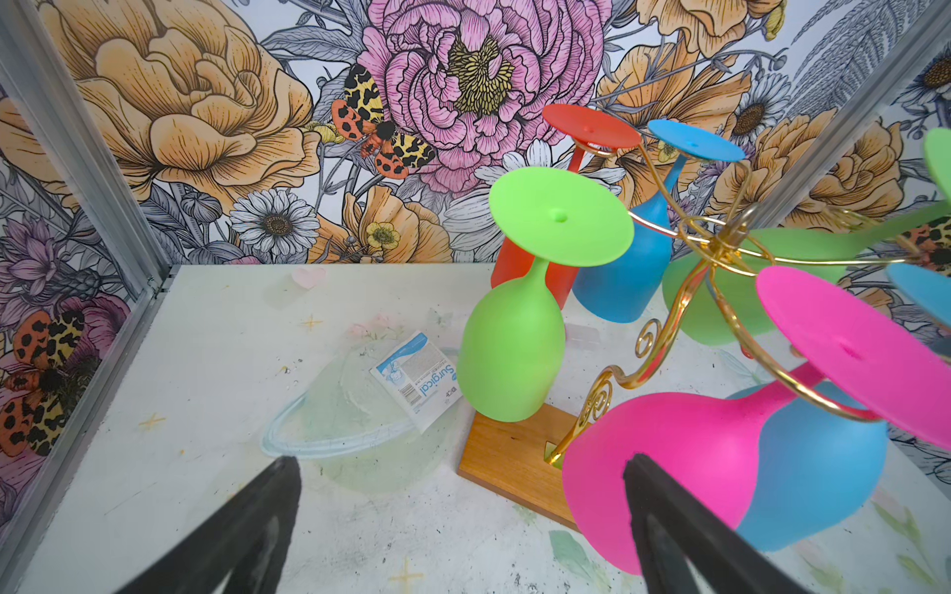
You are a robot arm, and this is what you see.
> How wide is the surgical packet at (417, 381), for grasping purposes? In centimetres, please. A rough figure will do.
9 centimetres.
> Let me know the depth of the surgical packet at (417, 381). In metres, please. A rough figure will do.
0.46 metres.
